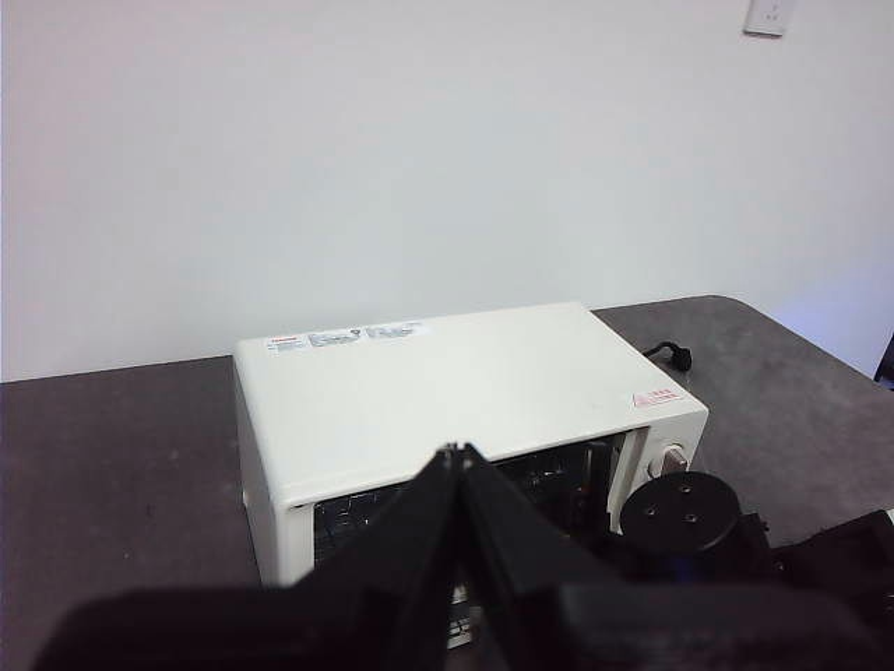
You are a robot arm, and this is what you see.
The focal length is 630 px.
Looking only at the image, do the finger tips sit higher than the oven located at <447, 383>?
no
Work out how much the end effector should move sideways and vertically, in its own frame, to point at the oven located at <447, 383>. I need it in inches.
left 0.4 in, down 5.9 in
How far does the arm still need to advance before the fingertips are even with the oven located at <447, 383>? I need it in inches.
roughly 14.8 in
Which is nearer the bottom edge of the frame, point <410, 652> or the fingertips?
point <410, 652>
